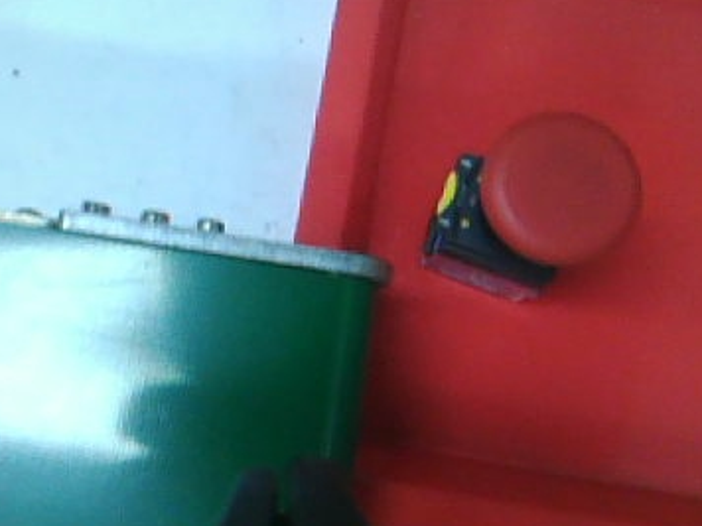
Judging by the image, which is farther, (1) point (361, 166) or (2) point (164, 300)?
(1) point (361, 166)

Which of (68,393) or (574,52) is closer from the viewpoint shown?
(68,393)

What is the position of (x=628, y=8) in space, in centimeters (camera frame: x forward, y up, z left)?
(32.5, 8.2, -8.9)

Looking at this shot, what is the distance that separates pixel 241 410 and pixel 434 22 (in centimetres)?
15.4

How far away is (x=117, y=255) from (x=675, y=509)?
17.6 centimetres

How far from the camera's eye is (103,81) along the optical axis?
30.0cm

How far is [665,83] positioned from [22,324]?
0.217 meters

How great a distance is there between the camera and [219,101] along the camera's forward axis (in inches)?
11.94

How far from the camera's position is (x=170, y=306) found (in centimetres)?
22.2

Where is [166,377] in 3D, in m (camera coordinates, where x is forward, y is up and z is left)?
(0.220, -0.026, 0.042)

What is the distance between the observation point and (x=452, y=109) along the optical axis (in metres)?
0.311

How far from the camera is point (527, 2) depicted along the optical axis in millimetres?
320

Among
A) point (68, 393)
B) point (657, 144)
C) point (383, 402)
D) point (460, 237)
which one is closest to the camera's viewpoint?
point (68, 393)

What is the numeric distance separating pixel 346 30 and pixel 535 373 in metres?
0.117

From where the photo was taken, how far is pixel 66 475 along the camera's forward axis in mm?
214

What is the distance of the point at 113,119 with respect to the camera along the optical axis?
11.71 inches

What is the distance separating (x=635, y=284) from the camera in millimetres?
310

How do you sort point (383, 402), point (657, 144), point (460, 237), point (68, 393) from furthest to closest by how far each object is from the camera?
point (657, 144), point (383, 402), point (460, 237), point (68, 393)

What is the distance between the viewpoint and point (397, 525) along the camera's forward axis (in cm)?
25.8

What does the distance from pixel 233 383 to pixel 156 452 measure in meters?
0.023

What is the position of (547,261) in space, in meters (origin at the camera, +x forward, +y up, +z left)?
(0.232, 0.000, -0.046)

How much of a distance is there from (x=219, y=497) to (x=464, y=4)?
0.181m
